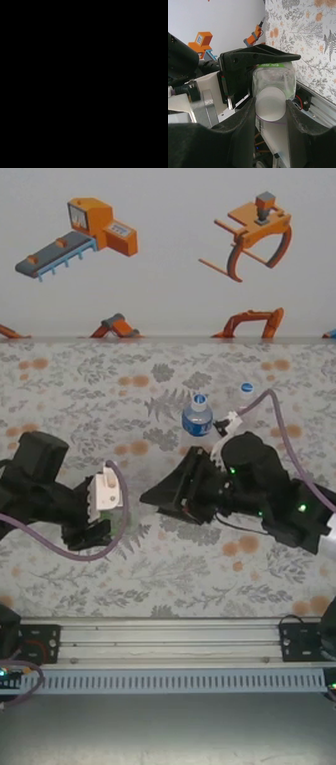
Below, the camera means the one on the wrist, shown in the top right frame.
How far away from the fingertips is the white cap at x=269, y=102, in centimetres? 0.8 cm.
